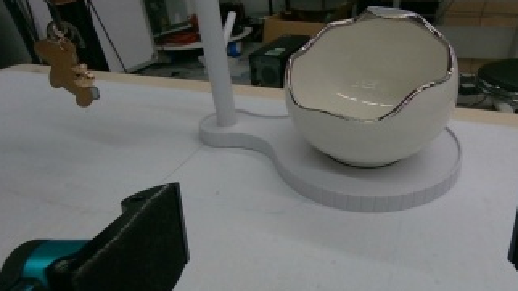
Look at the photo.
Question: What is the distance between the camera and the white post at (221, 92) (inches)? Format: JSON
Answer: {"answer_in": 13.2}

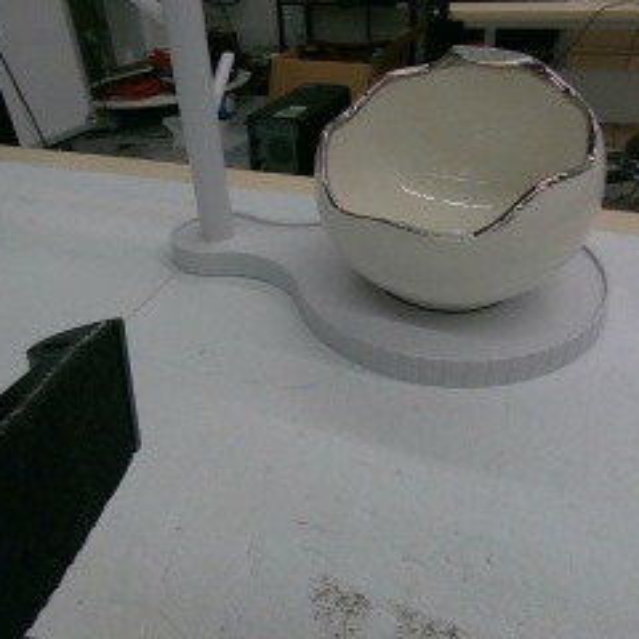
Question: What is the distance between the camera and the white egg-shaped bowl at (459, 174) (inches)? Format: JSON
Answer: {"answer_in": 12.5}

